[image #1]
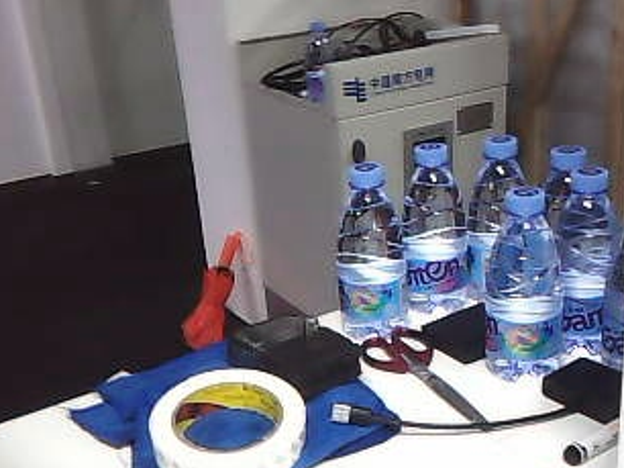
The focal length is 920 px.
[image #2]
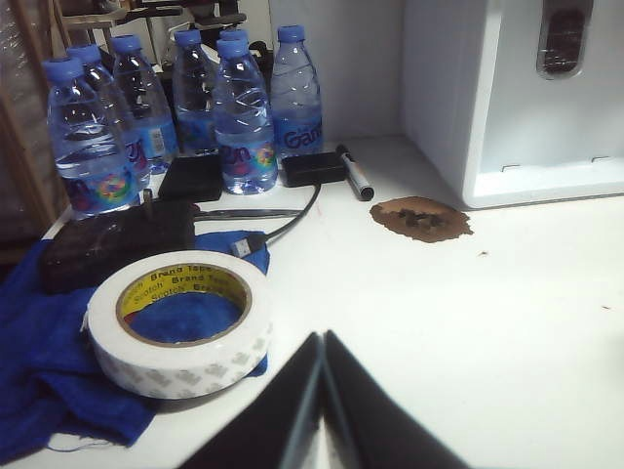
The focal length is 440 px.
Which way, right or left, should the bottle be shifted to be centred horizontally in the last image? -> right
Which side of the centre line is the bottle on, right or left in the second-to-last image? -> right
